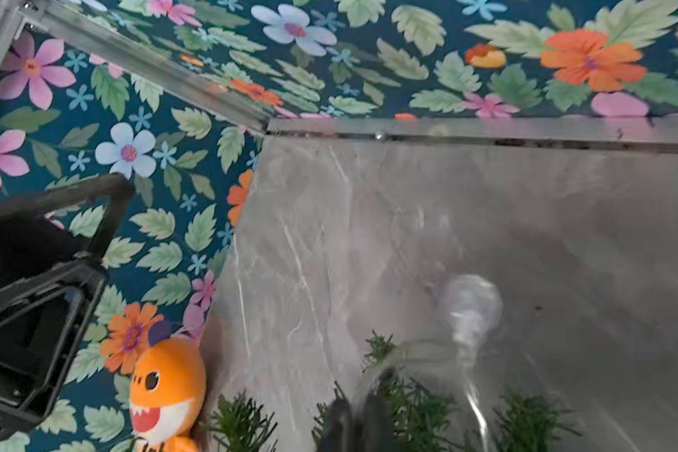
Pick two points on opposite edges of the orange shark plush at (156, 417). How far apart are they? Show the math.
Real size ~ 8.3 cm
Opposite edges: (131, 417), (196, 417)
Size in pixels = 196 - 131 = 65 px
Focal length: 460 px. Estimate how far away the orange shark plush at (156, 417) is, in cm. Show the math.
Depth = focal length * real size / size in pixels = 460 * 8.3 / 65 = 58.7 cm
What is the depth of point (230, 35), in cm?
51.4
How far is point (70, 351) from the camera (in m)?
0.215
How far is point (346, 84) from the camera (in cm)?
53.2
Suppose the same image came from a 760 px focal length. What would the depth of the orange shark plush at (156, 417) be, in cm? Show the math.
Depth = focal length * real size / size in pixels = 760 * 8.3 / 65 = 97.0 cm
